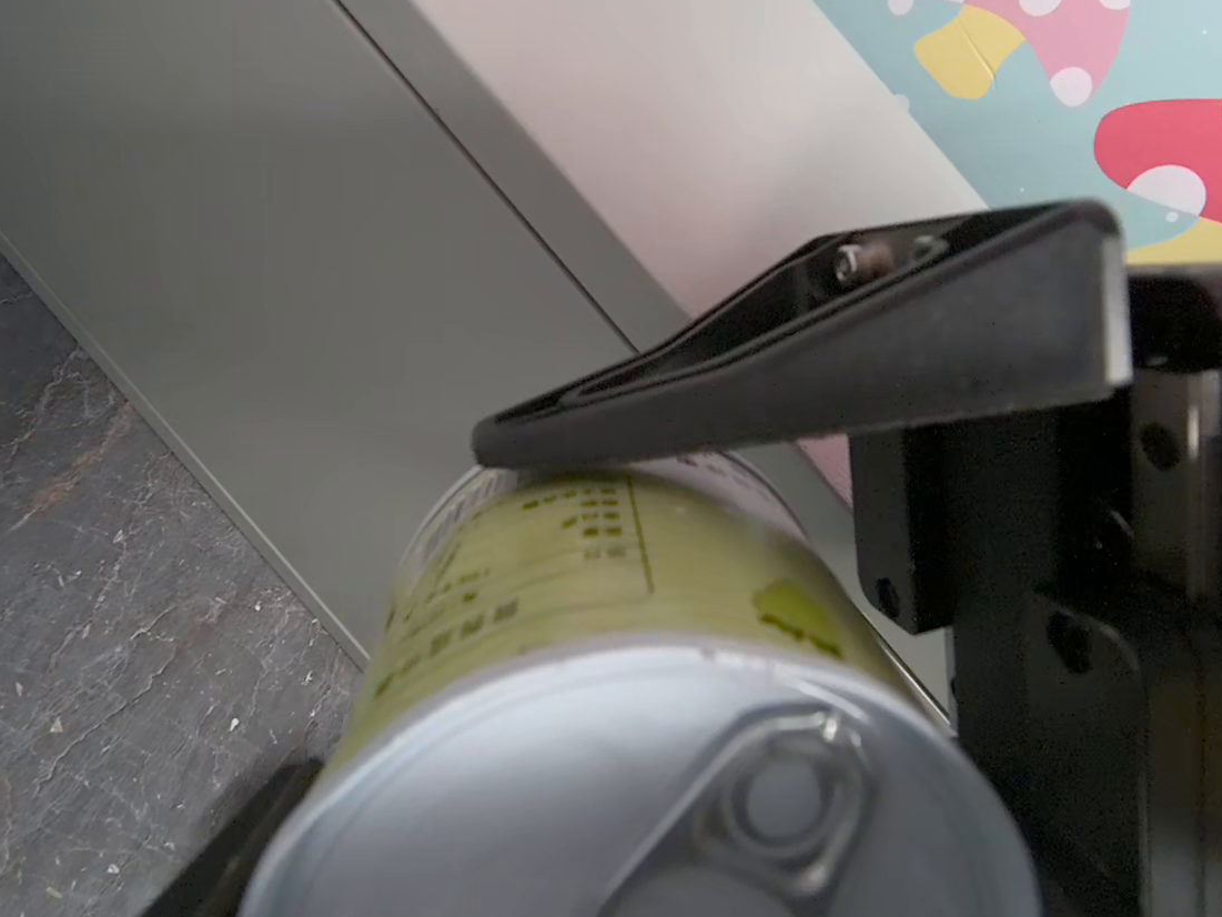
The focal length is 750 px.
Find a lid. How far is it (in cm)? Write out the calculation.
Location: (663, 855)
Endpoints: (266, 855), (1026, 855)
Span in the image = 1026 - 266 = 760 px
Actual span ≈ 6.5 cm
Depth = focal length · actual span / span in the image = 750 · 6.5 / 760 = 6.4 cm
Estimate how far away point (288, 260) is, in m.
0.279
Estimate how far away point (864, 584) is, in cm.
15.1
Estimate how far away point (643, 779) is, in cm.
6.1
